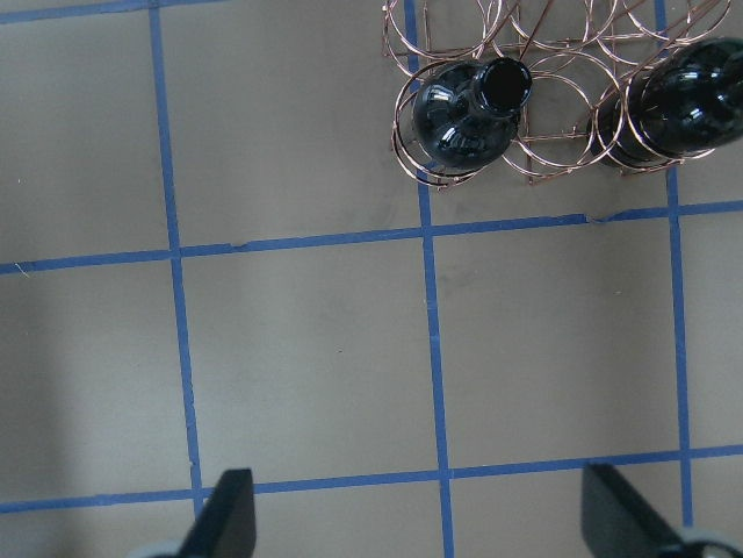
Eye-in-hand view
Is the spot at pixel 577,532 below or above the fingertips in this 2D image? below
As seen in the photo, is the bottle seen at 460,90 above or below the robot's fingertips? above
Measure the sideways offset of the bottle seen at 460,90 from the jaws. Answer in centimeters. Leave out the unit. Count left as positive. -4.1
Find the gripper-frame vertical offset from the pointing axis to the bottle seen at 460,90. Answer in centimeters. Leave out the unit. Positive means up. 15.4
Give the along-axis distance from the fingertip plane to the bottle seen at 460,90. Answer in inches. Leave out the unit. 7.5
